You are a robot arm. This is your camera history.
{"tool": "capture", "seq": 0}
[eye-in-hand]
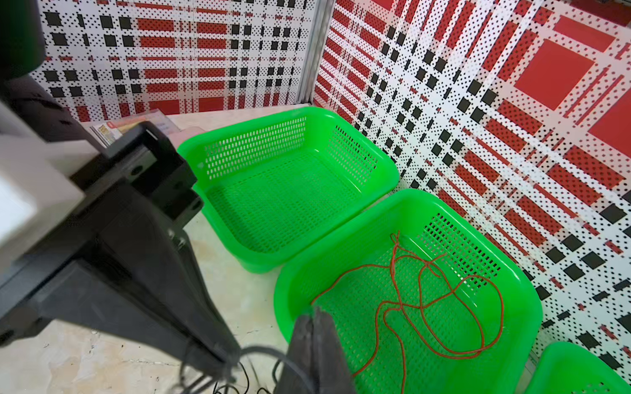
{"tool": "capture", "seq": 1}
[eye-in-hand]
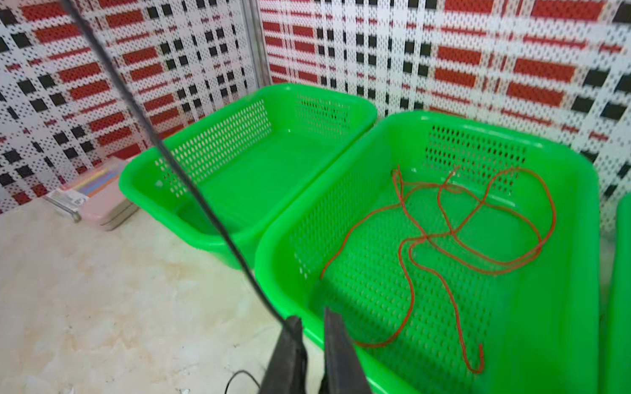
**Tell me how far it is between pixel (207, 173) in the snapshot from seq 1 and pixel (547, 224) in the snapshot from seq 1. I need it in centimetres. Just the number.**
51.1

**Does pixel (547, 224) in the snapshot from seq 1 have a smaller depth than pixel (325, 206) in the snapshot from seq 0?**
Yes.

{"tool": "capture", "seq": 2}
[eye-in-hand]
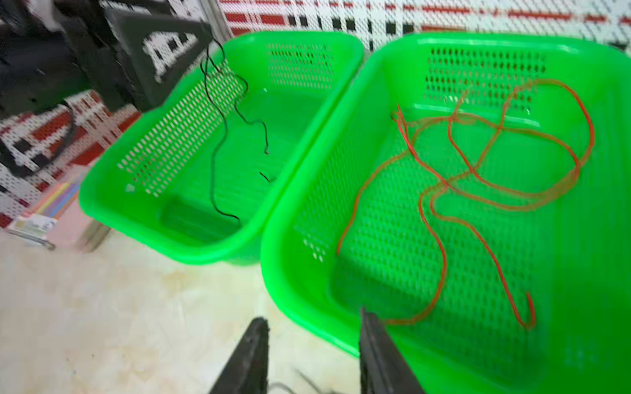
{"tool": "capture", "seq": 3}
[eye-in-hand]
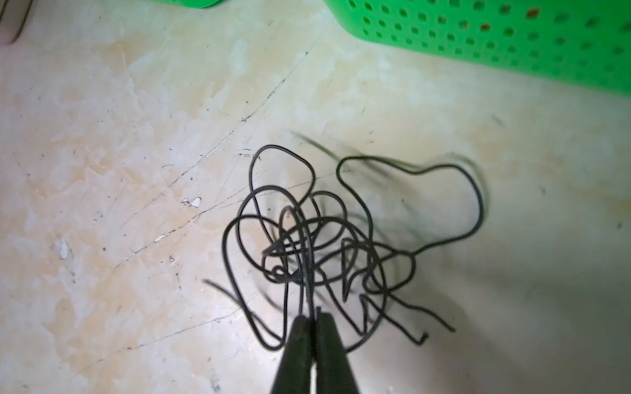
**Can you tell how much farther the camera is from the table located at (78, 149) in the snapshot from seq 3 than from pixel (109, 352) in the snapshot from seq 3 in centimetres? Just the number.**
3.8

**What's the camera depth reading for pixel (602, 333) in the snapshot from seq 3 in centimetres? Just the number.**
11.0

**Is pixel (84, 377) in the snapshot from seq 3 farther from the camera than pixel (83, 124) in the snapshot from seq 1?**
No.

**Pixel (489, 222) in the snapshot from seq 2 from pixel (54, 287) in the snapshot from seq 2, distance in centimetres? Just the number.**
54.6

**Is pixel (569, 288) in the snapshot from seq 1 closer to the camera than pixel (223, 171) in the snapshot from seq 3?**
No.

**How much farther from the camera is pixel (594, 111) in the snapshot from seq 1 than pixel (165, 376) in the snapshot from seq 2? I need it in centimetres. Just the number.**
6.9

